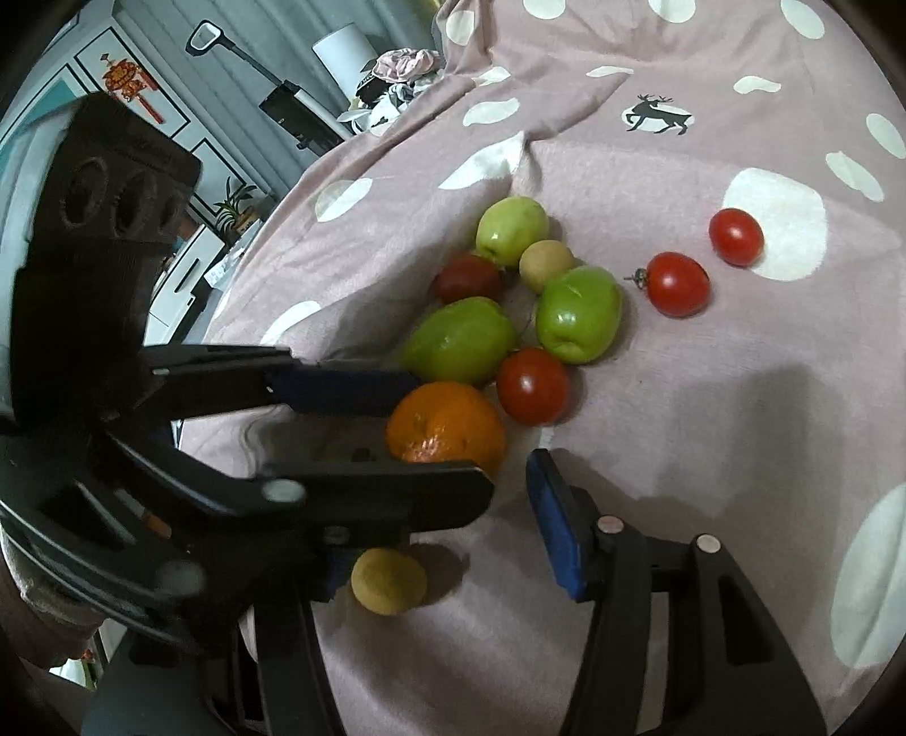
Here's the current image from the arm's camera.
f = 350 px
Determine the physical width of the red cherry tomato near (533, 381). about 2.4 cm
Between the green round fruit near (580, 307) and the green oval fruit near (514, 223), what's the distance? about 6.3 cm
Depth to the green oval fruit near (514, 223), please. about 14.9 cm
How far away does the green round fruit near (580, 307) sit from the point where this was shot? about 10.9 cm
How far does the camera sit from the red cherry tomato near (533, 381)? about 10.8 cm
